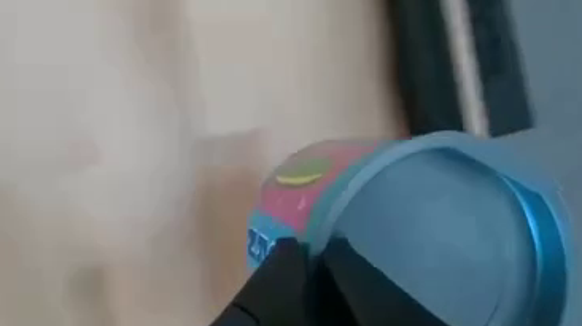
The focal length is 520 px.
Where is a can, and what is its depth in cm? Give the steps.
Position in the image: (442, 209)
Endpoints: (276, 169), (567, 271)
Size in pixels = √((567 - 276)² + (271 - 169)²) = 308 px
Real size ≈ 7.5 cm
Distance = focal length × real size / size in pixels = 520 × 7.5 / 308 = 12.7 cm
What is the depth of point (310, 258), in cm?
9.5
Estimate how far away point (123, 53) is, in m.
0.205
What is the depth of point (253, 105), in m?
0.221
